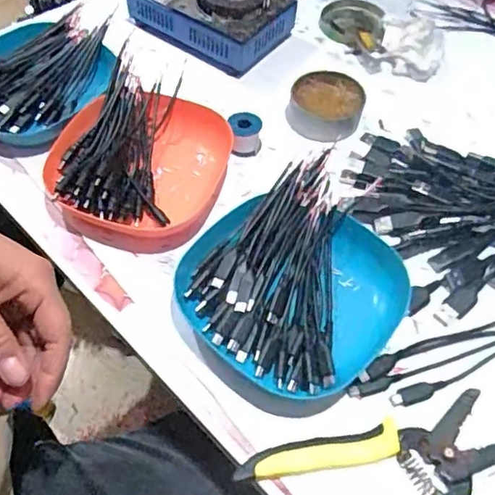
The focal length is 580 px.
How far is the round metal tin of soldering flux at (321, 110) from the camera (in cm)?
51.7
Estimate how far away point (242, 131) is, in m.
0.482
